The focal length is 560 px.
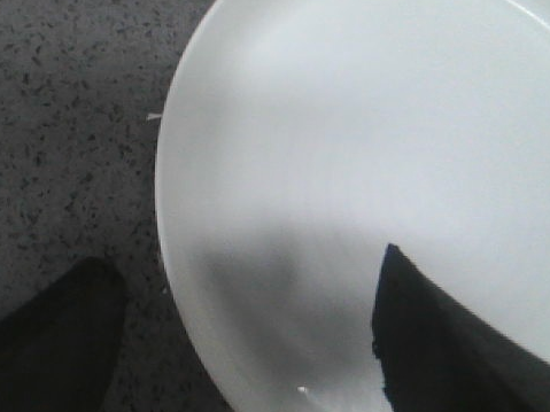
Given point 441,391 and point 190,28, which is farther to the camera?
point 190,28

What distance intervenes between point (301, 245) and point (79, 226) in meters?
0.069

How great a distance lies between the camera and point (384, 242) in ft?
0.614

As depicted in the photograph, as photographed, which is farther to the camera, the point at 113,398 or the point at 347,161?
the point at 347,161

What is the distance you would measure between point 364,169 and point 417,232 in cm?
2.7

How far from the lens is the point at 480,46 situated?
206 mm

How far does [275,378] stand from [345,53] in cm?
10.9

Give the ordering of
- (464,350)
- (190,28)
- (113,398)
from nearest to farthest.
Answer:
(464,350) < (113,398) < (190,28)

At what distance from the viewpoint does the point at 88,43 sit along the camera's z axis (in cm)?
17.7

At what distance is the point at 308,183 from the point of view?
0.184m

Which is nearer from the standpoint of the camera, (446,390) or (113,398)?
(446,390)

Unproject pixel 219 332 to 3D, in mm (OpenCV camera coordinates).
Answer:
(-16, 36, 164)

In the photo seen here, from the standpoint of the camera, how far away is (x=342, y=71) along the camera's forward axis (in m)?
0.193

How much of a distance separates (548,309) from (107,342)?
0.149 m

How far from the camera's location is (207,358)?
0.505 feet

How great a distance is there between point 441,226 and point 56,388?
136mm

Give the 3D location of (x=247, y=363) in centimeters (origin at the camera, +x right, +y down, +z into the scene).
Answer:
(-0.8, 4.5, 16.5)

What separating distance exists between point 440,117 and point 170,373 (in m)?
0.123

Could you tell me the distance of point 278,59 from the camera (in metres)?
0.186

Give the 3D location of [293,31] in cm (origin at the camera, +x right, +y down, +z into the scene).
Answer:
(0.6, -5.9, 18.8)

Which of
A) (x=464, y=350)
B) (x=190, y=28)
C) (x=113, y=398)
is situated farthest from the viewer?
(x=190, y=28)

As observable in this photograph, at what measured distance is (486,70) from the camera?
8.10 inches

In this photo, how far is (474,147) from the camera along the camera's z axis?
0.655 ft
